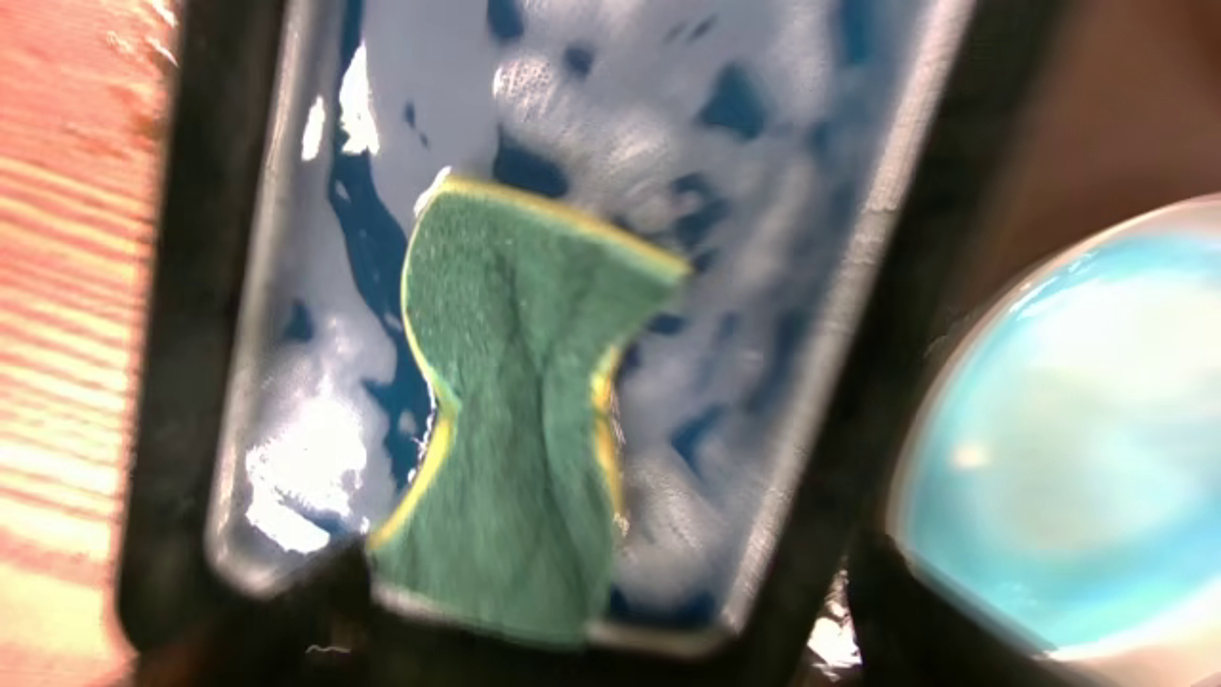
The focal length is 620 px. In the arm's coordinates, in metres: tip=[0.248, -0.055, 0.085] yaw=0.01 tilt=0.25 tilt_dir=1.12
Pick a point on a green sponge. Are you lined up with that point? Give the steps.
Green sponge: at (516, 420)
Spot straight below the gripper: (578, 412)
Offset right in the image ≈ -0.016 m
Offset up in the image ≈ -0.002 m
Image right, in the arm's axes = (cos(yaw), sin(yaw)) = (cos(0.01), sin(0.01)) = (1.000, 0.010)
Image up, in the arm's axes = (-sin(yaw), cos(yaw)) = (-0.010, 1.000)
Move = offset right × image right + offset up × image up = -0.016 × (1.000, 0.010) + (-0.002) × (-0.010, 1.000) = (-0.016, -0.002) m
New position = tip + move = (0.248, -0.055) + (-0.016, -0.002) = (0.232, -0.057) m
Length of the move = √((-0.016)² + (-0.002)²) = 0.016 m
Lined up (within 0.02 m)? 0.016 < 0.02, so yes
